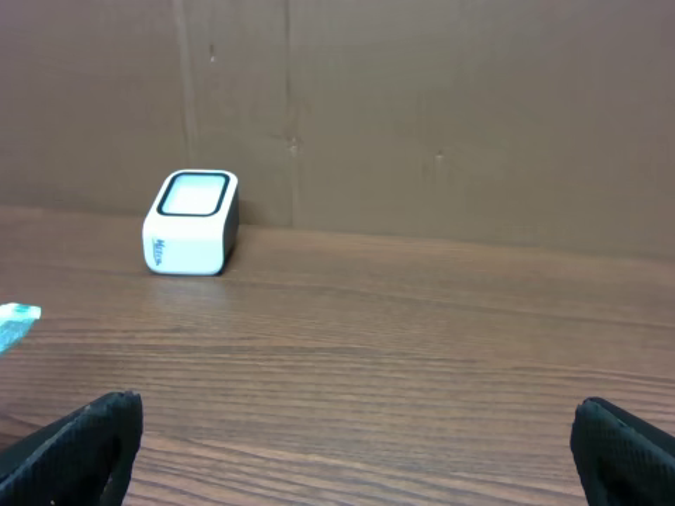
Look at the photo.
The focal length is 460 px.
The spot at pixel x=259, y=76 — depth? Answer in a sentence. Its depth is about 57.7 centimetres.
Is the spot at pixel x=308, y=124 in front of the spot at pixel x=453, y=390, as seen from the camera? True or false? False
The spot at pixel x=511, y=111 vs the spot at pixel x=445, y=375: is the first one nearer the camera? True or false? False
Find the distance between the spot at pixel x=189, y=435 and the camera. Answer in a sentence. It's roughly 31.9 centimetres from the lens.
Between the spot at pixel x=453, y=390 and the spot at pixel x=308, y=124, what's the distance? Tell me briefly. Close to 38.2 centimetres.
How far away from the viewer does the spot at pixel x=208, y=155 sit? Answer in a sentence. The spot at pixel x=208, y=155 sits about 63.6 centimetres away.
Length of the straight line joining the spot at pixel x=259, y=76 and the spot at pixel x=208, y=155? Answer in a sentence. That's roughly 13.2 centimetres.
